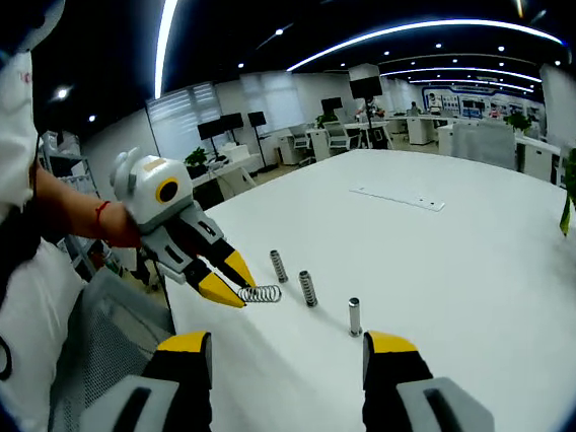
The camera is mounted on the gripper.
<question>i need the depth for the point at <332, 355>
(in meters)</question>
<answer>0.205m</answer>
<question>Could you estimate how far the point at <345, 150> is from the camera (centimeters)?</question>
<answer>377.5cm</answer>
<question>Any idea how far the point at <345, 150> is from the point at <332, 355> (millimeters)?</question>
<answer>3965mm</answer>
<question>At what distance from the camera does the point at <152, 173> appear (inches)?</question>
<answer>6.8in</answer>
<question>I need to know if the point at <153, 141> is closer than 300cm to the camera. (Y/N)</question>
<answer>N</answer>
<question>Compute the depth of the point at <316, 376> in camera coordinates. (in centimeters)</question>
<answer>18.4cm</answer>
